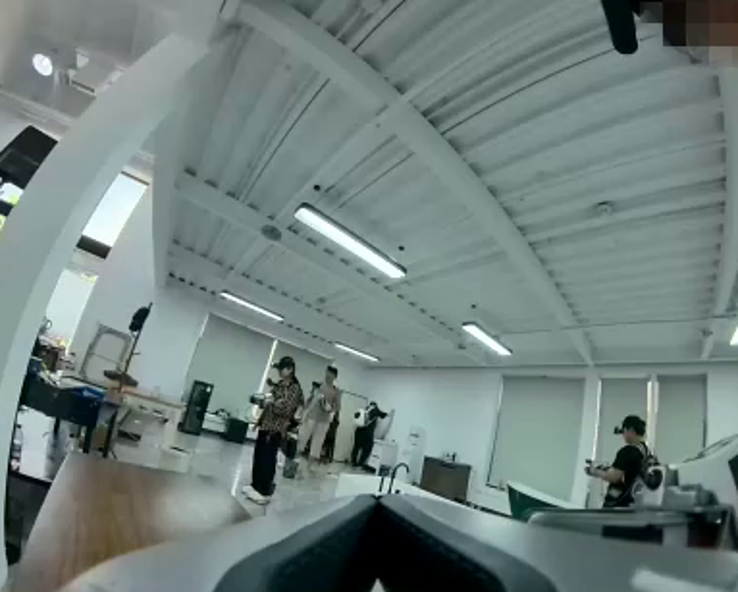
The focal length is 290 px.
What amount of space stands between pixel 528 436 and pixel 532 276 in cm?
306.8

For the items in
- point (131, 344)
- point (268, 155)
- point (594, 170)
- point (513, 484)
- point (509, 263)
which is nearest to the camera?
point (594, 170)

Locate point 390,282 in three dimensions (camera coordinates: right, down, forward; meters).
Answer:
(0.259, -0.168, 3.580)

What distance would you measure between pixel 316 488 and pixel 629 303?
15.062ft

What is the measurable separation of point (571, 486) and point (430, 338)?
3.27 m

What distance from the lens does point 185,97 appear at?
59.18 inches

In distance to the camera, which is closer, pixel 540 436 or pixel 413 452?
pixel 540 436

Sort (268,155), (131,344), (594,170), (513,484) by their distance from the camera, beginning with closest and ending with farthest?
(594,170) → (268,155) → (513,484) → (131,344)

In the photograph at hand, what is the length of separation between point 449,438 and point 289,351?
3.31 m

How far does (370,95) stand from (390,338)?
4.44 meters

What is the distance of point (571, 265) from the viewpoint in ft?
8.14

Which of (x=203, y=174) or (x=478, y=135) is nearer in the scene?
(x=478, y=135)

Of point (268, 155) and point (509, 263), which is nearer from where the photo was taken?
point (268, 155)

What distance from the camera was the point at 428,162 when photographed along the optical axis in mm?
1747

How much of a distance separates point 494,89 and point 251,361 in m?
5.36

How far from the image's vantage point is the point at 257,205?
283.7 cm

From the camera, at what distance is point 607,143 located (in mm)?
1420

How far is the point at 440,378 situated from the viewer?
5357 millimetres

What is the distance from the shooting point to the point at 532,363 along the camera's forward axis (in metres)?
4.53

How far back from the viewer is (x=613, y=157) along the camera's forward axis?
4.844 feet

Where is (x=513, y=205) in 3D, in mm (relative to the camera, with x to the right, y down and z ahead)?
(1094, -717, 2105)

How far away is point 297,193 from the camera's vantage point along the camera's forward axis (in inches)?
92.14

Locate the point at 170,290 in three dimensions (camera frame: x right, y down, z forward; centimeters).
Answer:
(-386.5, -22.0, 509.1)
